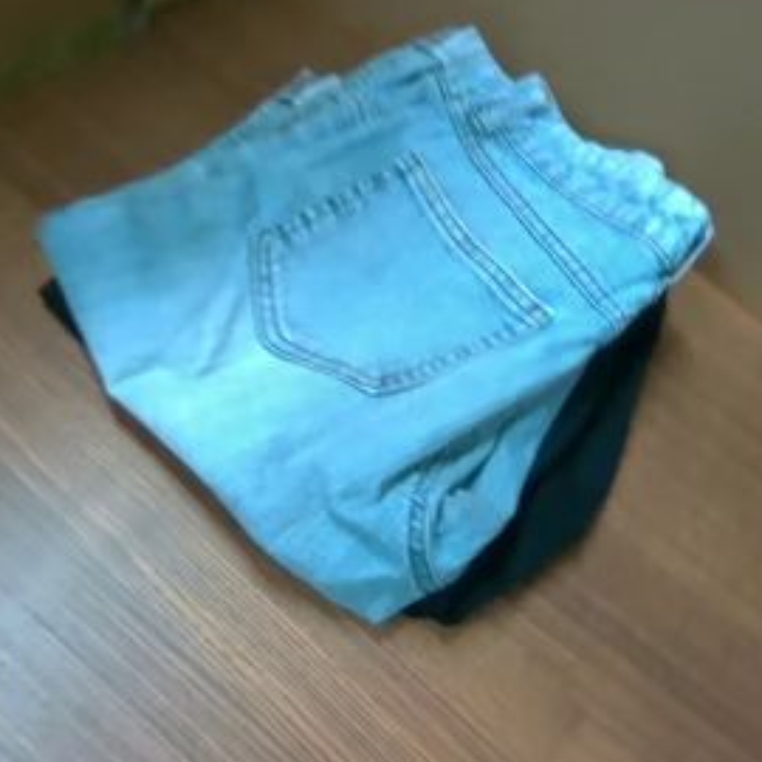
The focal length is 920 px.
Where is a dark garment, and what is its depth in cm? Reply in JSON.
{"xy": [574, 469], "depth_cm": 46.9}
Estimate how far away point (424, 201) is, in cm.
51.5
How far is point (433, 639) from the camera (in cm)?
42.2
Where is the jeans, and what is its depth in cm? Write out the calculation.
Position in the image: (354, 286)
Opposite edges: (225, 136), (543, 433)
Apparent span = √((543 - 225)² + (433 - 136)²) = 435 px
Physical span ≈ 23.5 cm
Distance = focal length · physical span / apparent span = 920 · 23.5 / 435 = 49.7 cm
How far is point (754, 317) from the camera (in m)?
0.589
